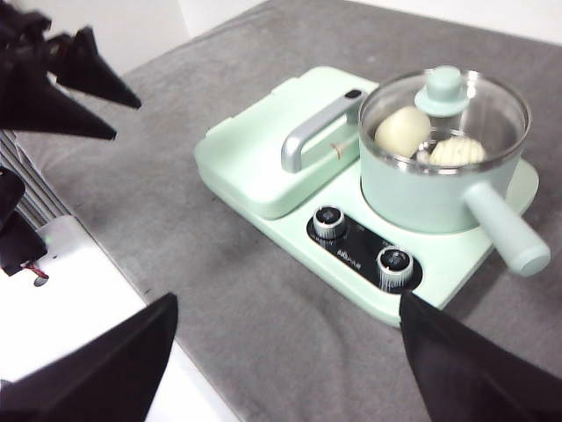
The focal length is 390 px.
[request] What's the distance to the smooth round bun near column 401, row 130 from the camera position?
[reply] 41.5 cm.
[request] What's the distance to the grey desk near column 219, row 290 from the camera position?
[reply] 46.1 cm.
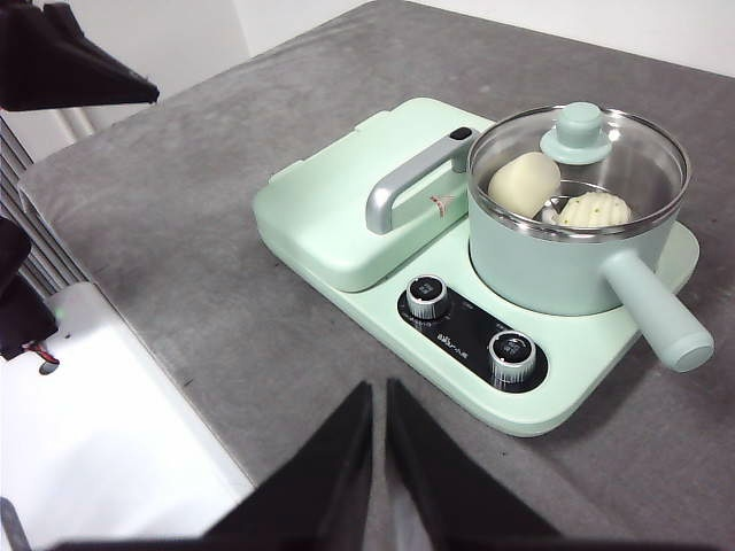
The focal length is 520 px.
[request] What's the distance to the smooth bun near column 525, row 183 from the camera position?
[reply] 41.6 cm.
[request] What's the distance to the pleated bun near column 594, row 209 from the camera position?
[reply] 38.1 cm.
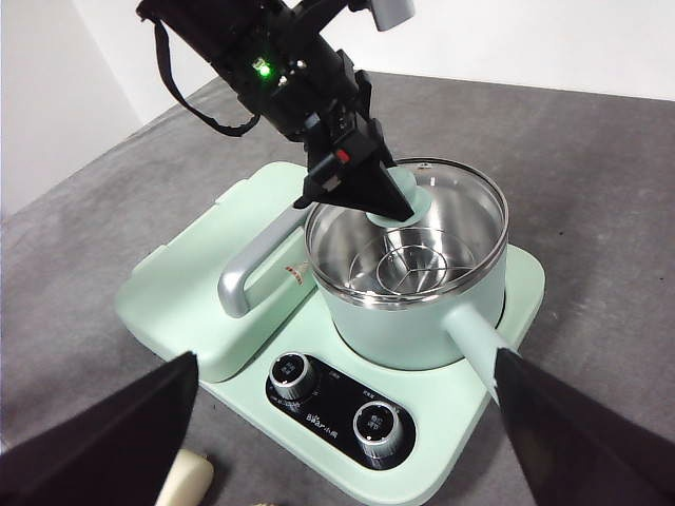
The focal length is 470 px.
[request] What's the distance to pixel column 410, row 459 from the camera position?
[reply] 32.9 cm.
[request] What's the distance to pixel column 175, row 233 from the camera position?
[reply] 66.2 cm.
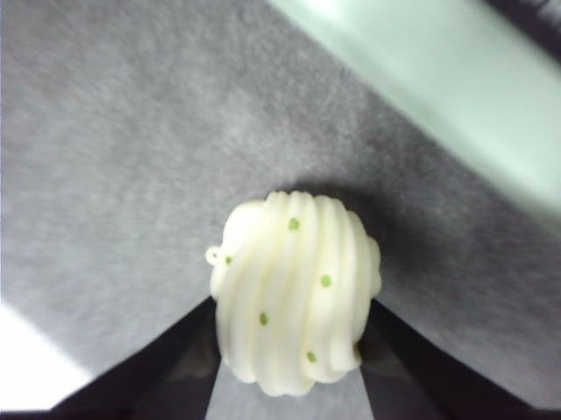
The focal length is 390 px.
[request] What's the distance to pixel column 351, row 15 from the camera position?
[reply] 10.7 cm.
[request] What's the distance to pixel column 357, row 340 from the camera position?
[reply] 9.6 cm.
